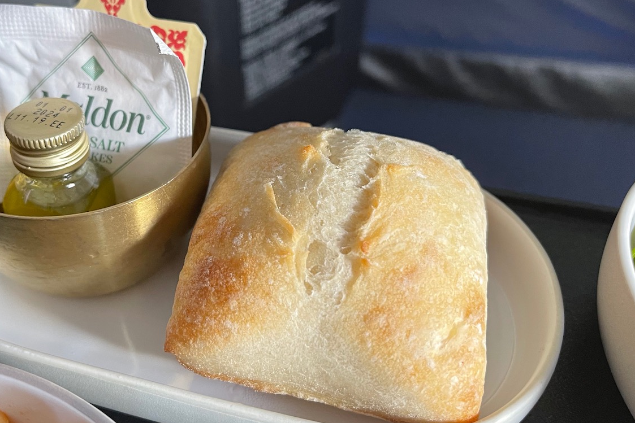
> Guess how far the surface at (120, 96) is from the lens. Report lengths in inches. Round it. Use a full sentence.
Relative to the camera, the surface at (120, 96) sits at a depth of 11 inches.
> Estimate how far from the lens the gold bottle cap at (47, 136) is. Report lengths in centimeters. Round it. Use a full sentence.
From where the picture was taken, the gold bottle cap at (47, 136) is about 24 centimeters away.
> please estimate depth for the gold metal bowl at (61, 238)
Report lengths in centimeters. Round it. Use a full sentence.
The gold metal bowl at (61, 238) appears at a camera distance of 25 centimeters.
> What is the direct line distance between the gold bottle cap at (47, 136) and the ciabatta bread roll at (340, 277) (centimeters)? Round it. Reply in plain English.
Straight-line distance, the gold bottle cap at (47, 136) to the ciabatta bread roll at (340, 277): 9 centimeters.
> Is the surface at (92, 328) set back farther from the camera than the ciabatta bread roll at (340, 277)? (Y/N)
Y
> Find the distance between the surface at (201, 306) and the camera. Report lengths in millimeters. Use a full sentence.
Seen from the camera, the surface at (201, 306) lies at a depth of 238 millimeters.
